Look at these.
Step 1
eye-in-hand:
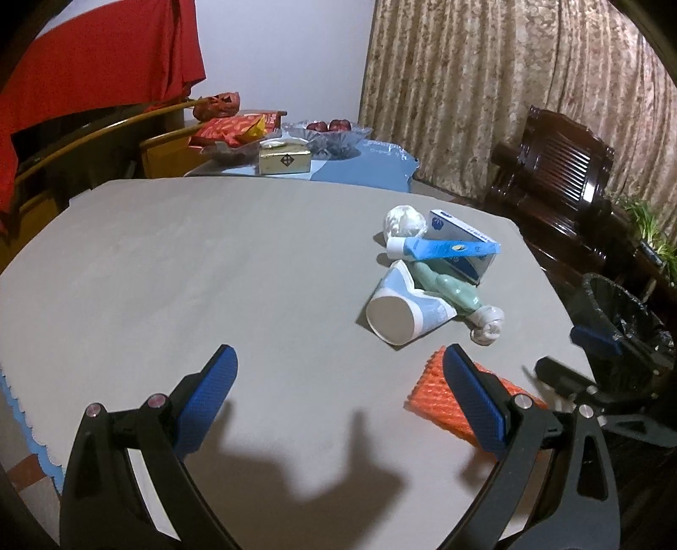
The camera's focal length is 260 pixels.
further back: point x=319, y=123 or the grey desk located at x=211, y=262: Point x=319, y=123.
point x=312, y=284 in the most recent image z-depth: 29 cm.
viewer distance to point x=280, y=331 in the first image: 23 cm.
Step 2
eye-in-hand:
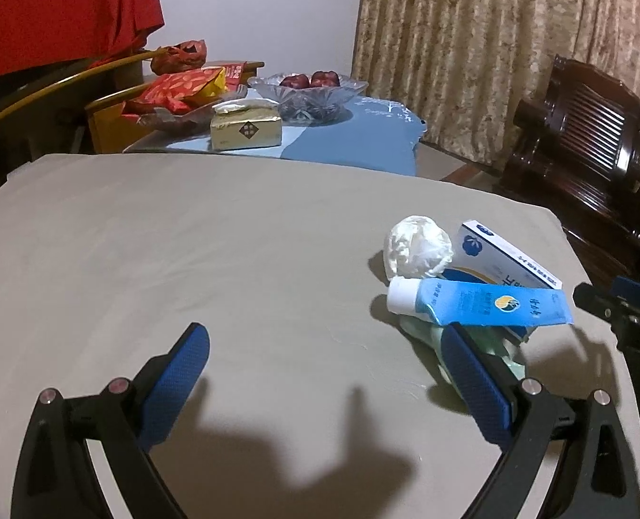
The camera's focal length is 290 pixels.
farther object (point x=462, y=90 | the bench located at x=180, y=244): Point x=462, y=90.
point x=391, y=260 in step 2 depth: 24 cm.
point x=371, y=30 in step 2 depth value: 179 cm.
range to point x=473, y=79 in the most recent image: 152 cm.
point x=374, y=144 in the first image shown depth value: 90 cm.
